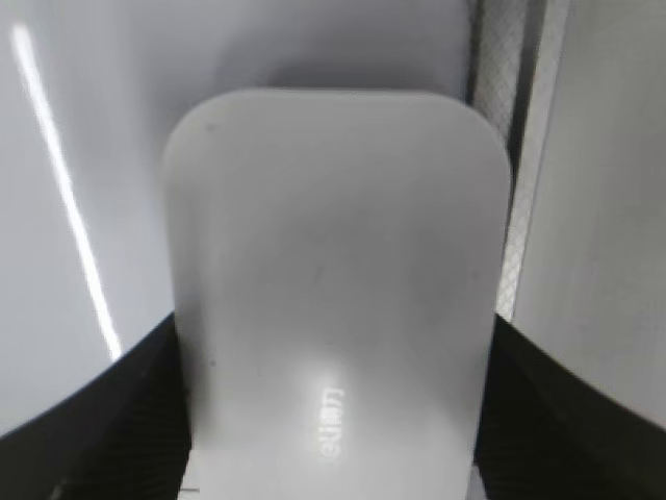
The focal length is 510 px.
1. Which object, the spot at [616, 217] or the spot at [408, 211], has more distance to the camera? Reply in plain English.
Of the spot at [616, 217] and the spot at [408, 211], the camera is farther from the spot at [616, 217].
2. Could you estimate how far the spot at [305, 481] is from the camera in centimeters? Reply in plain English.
The camera's distance to the spot at [305, 481] comes out to 11.1 cm.
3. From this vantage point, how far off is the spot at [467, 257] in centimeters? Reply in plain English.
The camera is separated from the spot at [467, 257] by 9.4 cm.
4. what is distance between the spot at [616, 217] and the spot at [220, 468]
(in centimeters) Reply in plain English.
The Euclidean distance from the spot at [616, 217] to the spot at [220, 468] measures 12.0 cm.
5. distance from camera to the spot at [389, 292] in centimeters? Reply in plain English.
Seen from the camera, the spot at [389, 292] lies at a depth of 9.6 cm.
